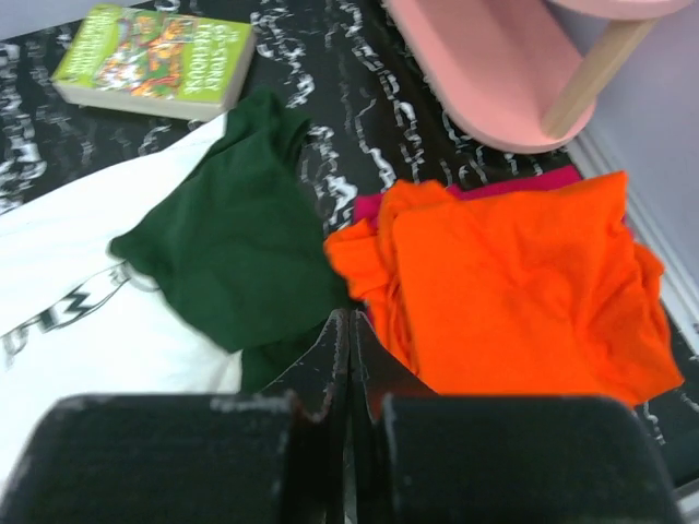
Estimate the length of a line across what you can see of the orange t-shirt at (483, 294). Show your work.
Physical span ≈ 22.4 cm
Edges: (365, 300), (658, 287)
Span in the image = √((658 − 365)² + (300 − 287)²) = 293 px
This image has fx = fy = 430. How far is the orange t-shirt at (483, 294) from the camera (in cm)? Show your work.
Distance from the camera = focal length × physical span / span in the image = 430 × 22.4 / 293 = 32.9 cm
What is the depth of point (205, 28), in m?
0.507
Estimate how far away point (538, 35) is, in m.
0.504
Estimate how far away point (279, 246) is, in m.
0.412
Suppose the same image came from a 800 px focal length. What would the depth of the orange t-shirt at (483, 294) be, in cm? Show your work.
Distance from the camera = focal length × physical span / span in the image = 800 × 22.4 / 293 = 61.2 cm
